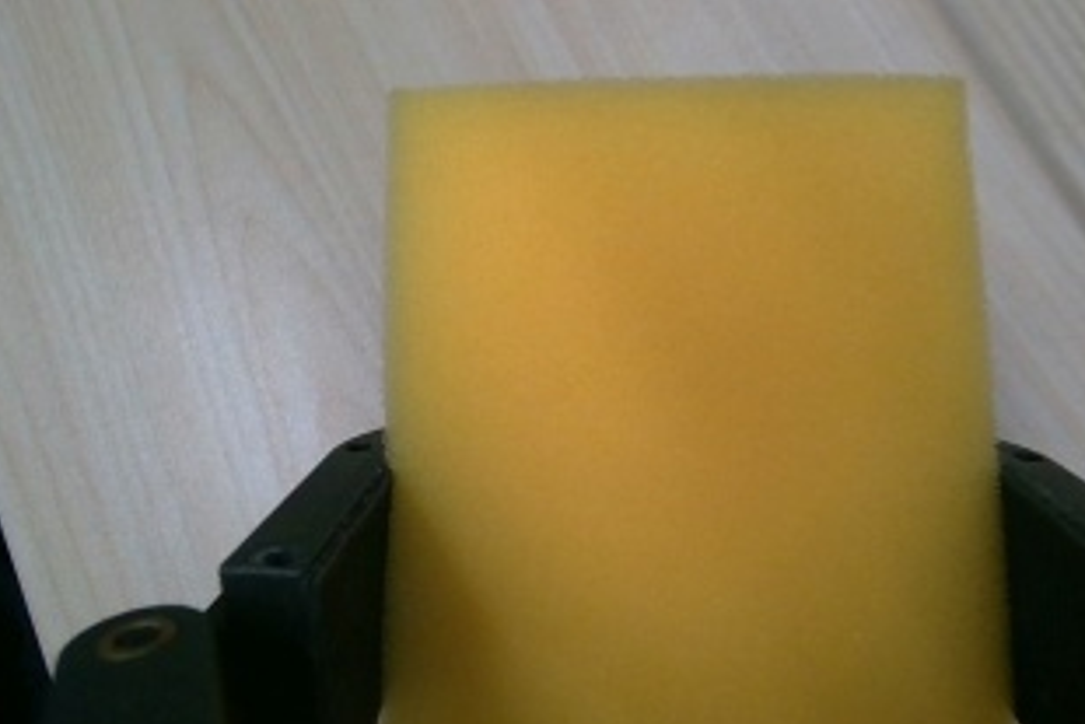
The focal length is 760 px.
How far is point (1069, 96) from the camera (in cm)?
16.3
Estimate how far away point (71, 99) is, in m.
0.171
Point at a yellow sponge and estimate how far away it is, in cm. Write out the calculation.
Pixel: (694, 568)
Edge pixels: (393, 456), (992, 456)
Apparent size = 992 - 393 = 599 px
Actual size ≈ 6.7 cm
Depth = focal length × actual size / apparent size = 760 × 6.7 / 599 = 8.5 cm
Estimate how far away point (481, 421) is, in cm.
8.2
